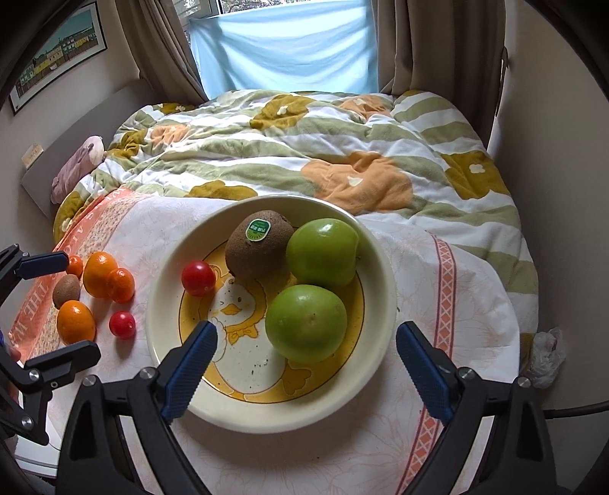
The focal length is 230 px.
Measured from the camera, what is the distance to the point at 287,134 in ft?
2.18

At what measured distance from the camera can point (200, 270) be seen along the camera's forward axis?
182mm

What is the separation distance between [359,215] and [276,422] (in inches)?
17.29

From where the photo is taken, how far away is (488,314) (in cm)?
14.6

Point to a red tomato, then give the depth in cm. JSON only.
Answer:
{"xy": [197, 278], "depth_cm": 18.0}

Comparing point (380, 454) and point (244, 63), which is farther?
point (244, 63)

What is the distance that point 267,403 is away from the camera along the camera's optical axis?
0.455 ft

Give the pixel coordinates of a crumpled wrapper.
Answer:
(544, 353)

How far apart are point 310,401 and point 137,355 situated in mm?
173

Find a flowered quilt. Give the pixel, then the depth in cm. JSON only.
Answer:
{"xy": [304, 144], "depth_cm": 62.6}

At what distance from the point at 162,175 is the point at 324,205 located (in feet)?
2.64

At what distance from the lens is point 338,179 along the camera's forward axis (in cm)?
53.4

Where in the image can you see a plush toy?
(76,167)

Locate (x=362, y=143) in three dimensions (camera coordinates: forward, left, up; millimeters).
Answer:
(583, -160, 327)

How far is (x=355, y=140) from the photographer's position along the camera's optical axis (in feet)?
1.92

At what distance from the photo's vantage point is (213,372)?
0.16 meters

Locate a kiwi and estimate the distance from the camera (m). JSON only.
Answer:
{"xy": [259, 248], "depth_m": 0.176}

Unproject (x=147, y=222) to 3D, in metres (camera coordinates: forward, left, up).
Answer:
(0.280, 0.229, 0.055)

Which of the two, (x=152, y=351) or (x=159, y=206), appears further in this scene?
(x=159, y=206)

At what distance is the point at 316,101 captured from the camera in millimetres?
684

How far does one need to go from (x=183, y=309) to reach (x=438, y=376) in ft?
0.65

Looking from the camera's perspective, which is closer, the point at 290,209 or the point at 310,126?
the point at 290,209
